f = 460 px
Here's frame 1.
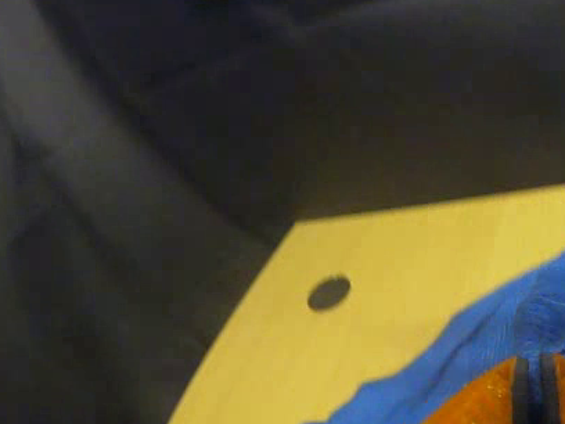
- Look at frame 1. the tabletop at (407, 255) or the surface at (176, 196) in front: the tabletop at (407, 255)
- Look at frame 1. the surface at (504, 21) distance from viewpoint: 11.7 inches
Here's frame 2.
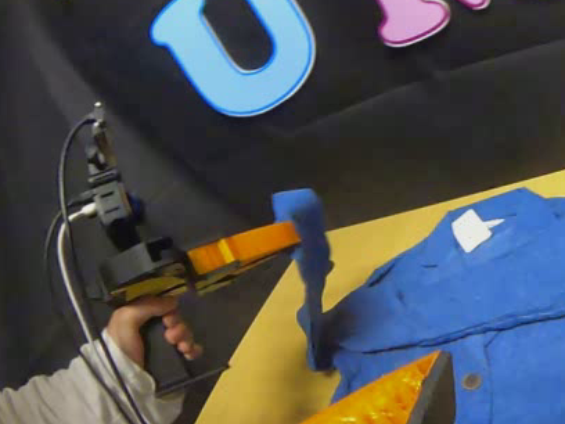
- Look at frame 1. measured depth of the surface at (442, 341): 12.8 inches
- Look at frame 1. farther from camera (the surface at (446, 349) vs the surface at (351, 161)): the surface at (351, 161)
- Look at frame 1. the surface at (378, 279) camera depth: 17.7 inches
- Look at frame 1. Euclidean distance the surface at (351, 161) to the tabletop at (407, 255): 5.4 inches
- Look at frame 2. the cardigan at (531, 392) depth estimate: 13.4 inches
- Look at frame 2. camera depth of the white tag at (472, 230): 25.3 inches
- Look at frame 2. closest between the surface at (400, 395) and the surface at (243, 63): the surface at (400, 395)
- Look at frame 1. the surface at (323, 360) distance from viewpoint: 15.7 inches
